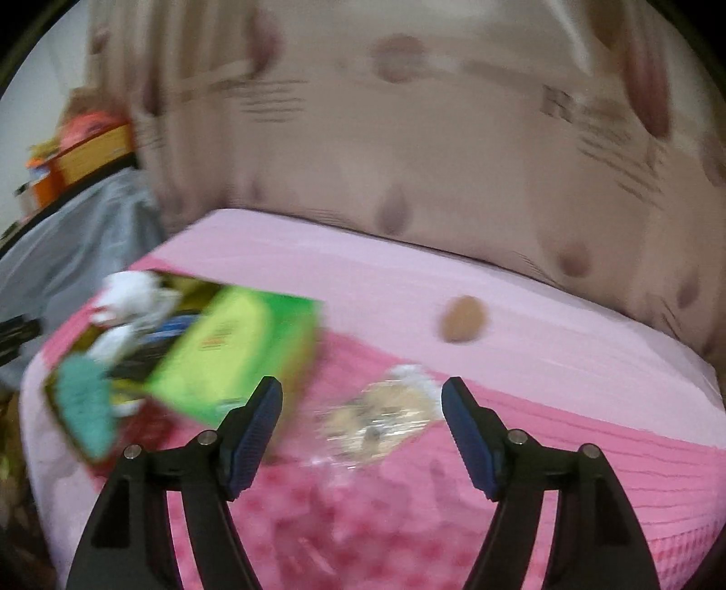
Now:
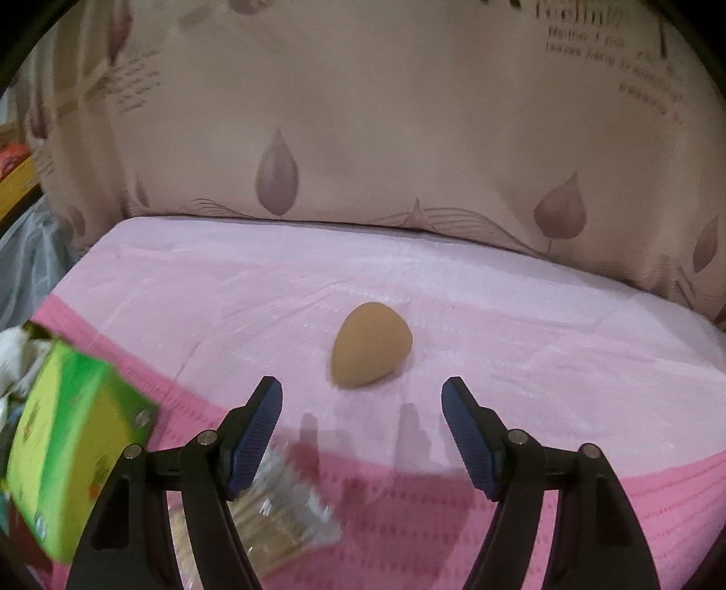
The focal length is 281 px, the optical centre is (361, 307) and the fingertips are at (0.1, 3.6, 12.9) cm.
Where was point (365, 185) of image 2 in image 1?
[456, 226]
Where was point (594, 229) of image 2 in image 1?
[597, 272]
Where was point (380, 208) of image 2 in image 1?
[463, 243]
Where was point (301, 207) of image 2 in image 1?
[408, 233]
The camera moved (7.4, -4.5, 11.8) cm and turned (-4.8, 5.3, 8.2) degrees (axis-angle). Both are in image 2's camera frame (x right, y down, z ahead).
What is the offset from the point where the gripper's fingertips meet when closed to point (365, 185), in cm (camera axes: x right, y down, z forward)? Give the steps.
In image 1: (456, 226)
Lens distortion: too large to triangulate
Depth by eye ≈ 24.1 cm
Right of the camera ≈ 0.4 cm
Down from the camera ≈ -11.2 cm
From the fingertips = (right, down, depth) - fingertips = (0.4, -11.2, 24.1) - (0.1, 3.6, 12.9) = (0.3, -14.8, 11.2) cm
Would closing now pinch that exact spot? no
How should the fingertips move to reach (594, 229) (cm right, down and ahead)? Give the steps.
In image 1: (597, 272)
Lens distortion: too large to triangulate
Depth by eye ≈ 18.6 cm
Right of the camera ≈ 21.6 cm
Down from the camera ≈ -7.2 cm
From the fingertips = (right, down, depth) - fingertips = (21.6, -7.2, 18.6) - (0.1, 3.6, 12.9) = (21.5, -10.8, 5.7) cm
Would closing now pinch that exact spot? no
